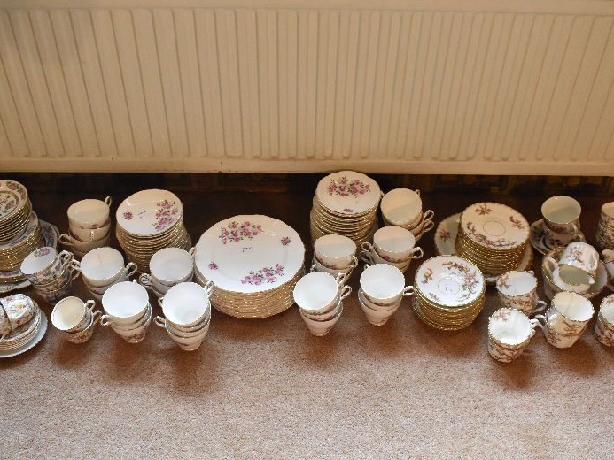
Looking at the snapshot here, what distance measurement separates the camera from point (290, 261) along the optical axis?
2195 millimetres

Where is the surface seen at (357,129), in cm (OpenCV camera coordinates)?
(16, -31, 225)

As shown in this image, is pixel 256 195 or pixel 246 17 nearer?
pixel 246 17

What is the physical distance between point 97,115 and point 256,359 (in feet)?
2.92

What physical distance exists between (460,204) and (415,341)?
637mm

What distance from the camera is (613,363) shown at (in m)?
2.07

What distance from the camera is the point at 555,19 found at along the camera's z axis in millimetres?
1978

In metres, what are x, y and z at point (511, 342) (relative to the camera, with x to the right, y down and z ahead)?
(0.58, 0.32, 2.04)

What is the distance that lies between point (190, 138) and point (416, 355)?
3.17ft

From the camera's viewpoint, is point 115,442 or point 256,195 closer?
point 115,442

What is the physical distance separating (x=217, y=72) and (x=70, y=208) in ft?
2.16

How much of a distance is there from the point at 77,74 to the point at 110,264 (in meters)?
0.57

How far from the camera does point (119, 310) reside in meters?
2.08

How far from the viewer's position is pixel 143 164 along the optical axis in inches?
92.3

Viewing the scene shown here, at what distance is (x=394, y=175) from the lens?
2.54 metres

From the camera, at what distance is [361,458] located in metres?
1.84

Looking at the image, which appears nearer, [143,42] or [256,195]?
[143,42]

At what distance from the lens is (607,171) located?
2362 mm

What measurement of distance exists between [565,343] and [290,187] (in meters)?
1.07

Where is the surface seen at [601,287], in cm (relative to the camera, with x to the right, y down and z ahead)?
(90, 18, 219)

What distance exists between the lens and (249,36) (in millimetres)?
2014
